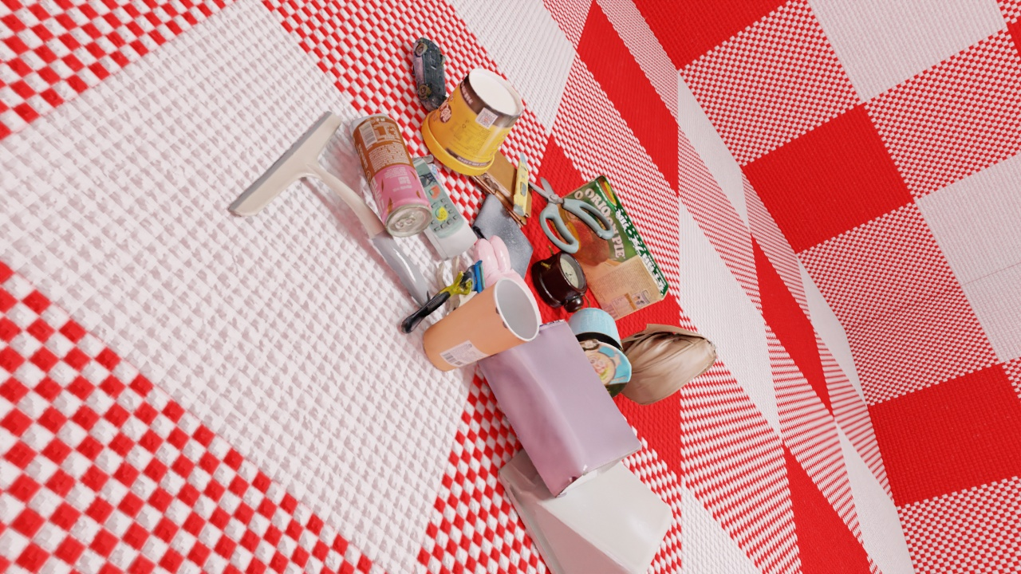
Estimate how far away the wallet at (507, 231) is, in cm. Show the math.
Edge pixels: (488, 194), (524, 279)
Actual size across the line of sight ~ 14.0 cm
Apparent size = sqrt((524 - 488)**2 + (279 - 194)**2) = 92 px
Focal length ~ 730 px
Distance = focal length * actual size / apparent size = 730 * 14.0 / 92 = 111.1 cm
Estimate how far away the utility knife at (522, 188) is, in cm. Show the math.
Edge pixels: (523, 153), (521, 216)
Actual size across the line of sight ~ 10.2 cm
Apparent size = sqrt((523 - 521)**2 + (216 - 153)**2) = 63 px
Distance = focal length * actual size / apparent size = 730 * 10.2 / 63 = 118.2 cm
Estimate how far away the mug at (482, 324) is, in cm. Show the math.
Edge pixels: (423, 346), (536, 302)
Actual size across the line of sight ~ 14.0 cm
Apparent size = sqrt((536 - 423)**2 + (346 - 302)**2) = 121 px
Distance = focal length * actual size / apparent size = 730 * 14.0 / 121 = 84.5 cm
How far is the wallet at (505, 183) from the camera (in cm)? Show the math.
Edge pixels: (474, 176), (524, 225)
Actual size across the line of sight ~ 11.2 cm
Apparent size = sqrt((524 - 474)**2 + (225 - 176)**2) = 70 px
Distance = focal length * actual size / apparent size = 730 * 11.2 / 70 = 116.8 cm
